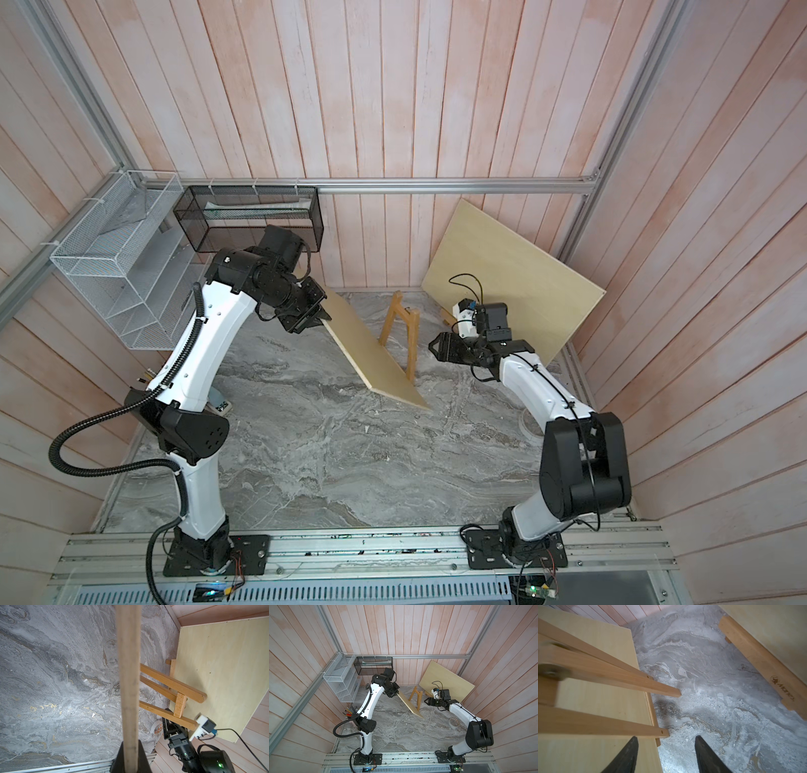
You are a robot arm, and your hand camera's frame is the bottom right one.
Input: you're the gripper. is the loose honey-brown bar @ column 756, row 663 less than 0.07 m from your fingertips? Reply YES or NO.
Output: NO.
